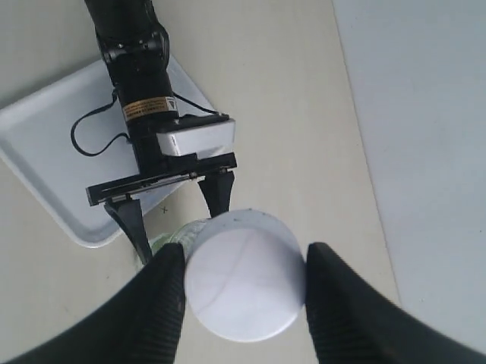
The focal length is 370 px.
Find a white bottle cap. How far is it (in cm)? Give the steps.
Position in the image: (245, 274)
Opposite edges: (244, 210), (244, 341)
Size in pixels = 341 - 210 = 131 px
Physical size ~ 3.7 cm
Distance = focal length * physical size / size in pixels = 370 * 3.7 / 131 = 10.5 cm
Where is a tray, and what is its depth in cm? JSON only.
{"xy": [46, 152], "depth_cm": 45.0}
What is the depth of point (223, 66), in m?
0.59
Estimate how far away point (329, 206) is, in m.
0.61
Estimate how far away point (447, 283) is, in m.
0.54
